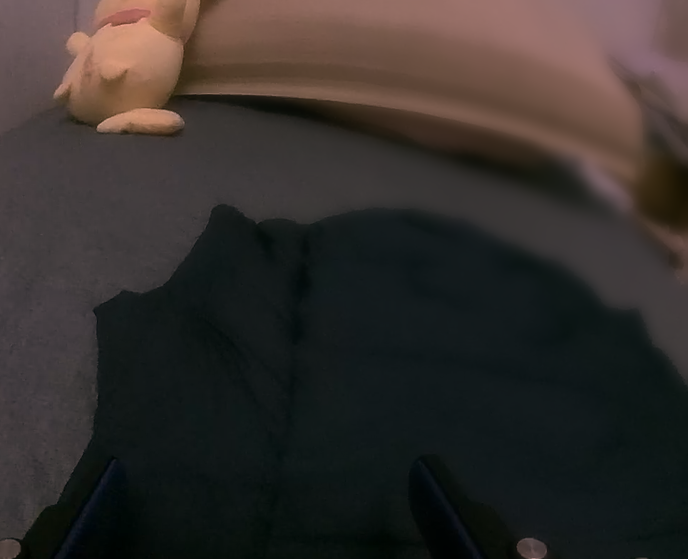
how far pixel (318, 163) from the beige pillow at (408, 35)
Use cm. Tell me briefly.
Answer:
Just about 34.2 cm.
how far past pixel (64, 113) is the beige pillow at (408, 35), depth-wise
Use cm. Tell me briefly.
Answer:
13.8 cm, approximately.
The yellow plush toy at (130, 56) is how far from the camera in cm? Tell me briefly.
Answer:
Somewhere near 50.0 cm.
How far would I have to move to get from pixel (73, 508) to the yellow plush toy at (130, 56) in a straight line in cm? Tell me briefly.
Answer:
About 60.5 cm.
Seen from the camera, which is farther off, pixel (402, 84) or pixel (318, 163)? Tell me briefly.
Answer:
The farther one is pixel (402, 84).
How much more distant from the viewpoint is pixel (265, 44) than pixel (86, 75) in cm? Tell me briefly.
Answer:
I'd say 22.0 cm.
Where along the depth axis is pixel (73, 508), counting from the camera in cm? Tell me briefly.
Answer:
7.3 cm, roughly.
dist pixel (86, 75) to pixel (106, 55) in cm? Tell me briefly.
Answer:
I'd say 4.1 cm.
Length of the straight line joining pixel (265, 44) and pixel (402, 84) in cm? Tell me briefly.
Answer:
Approximately 24.3 cm.
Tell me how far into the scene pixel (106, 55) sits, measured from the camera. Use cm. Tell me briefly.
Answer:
Approximately 47.2 cm.
